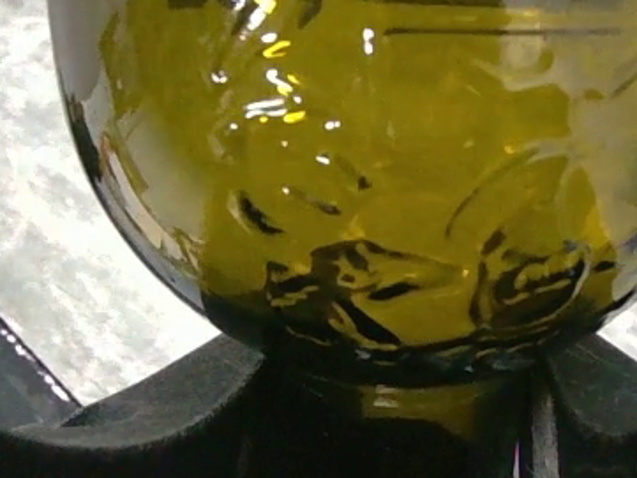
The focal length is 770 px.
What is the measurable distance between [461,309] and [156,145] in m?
0.036

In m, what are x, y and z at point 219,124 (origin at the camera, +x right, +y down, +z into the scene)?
(-0.009, -0.011, 0.077)

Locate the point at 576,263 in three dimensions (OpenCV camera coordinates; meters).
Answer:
(0.028, 0.003, 0.079)

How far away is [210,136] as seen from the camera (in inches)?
3.05

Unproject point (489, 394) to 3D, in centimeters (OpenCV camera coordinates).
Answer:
(2.2, 2.0, 9.6)

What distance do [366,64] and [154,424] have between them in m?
0.037

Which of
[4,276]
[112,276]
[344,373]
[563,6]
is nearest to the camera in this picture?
[563,6]

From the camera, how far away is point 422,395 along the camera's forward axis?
92mm

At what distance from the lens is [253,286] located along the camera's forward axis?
0.276 feet

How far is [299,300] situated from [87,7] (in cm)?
3.7

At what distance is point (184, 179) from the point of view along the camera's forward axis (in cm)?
8.1

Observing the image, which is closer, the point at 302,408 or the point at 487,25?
the point at 487,25

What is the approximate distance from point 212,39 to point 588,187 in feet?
0.130

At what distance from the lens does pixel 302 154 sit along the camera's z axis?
7.4 centimetres

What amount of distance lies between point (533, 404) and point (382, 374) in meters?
0.019

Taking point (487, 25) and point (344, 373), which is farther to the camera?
point (344, 373)

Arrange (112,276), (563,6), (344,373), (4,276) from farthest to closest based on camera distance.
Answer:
(4,276), (112,276), (344,373), (563,6)

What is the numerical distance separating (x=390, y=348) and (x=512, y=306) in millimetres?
14

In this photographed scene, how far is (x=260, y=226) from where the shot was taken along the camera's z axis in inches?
3.14

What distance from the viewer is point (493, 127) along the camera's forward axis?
7.1cm

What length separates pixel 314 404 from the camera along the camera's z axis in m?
0.098

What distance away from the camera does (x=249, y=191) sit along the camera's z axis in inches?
3.07

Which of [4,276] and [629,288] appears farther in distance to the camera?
[4,276]
